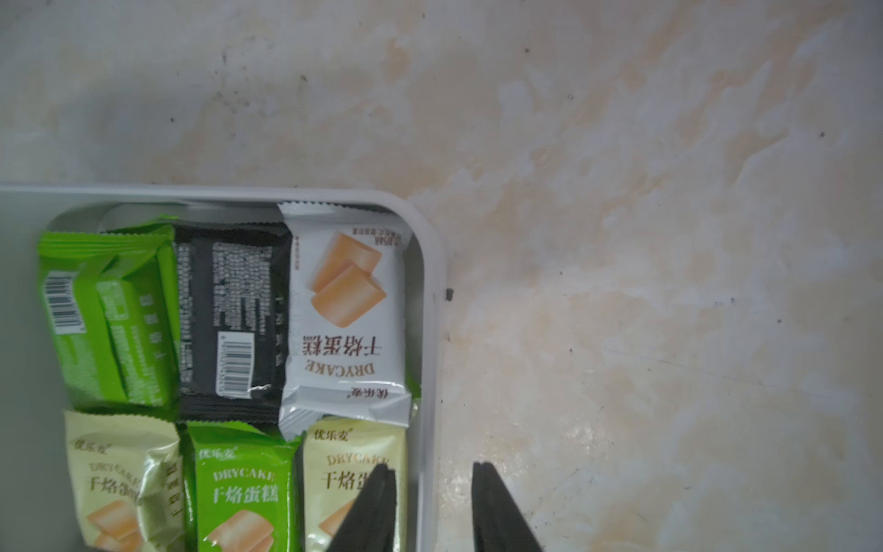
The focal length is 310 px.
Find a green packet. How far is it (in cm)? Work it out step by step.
Pixel: (246, 485)
Edge pixels: (196, 487), (296, 486)
Size in pixels = √((296 - 196)² + (487 - 486)²) = 100 px
Real size ≈ 4.4 cm
Depth = focal length · real size / size in pixels = 310 · 4.4 / 100 = 13.6 cm
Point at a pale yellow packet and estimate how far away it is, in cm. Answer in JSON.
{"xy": [124, 455], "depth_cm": 12.8}
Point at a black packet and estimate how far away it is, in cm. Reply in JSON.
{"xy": [234, 259], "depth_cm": 12.4}
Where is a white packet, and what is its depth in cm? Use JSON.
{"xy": [345, 366], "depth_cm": 13.0}
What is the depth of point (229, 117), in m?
0.149
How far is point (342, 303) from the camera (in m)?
0.127
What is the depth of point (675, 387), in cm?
14.5
